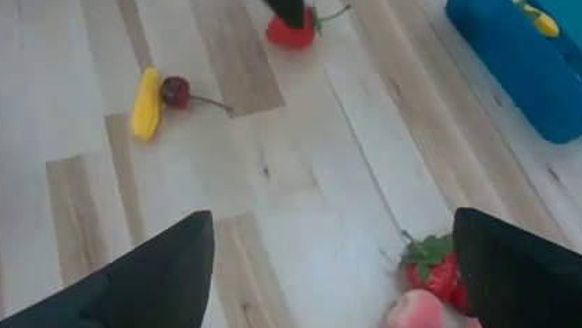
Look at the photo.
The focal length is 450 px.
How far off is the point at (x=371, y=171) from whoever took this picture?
34.0cm or so.
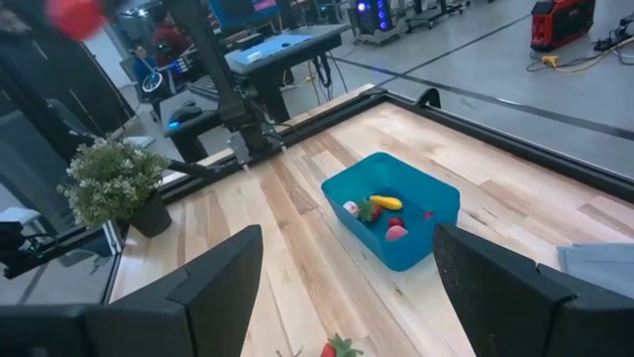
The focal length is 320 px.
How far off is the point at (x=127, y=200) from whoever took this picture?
58.4cm or so.
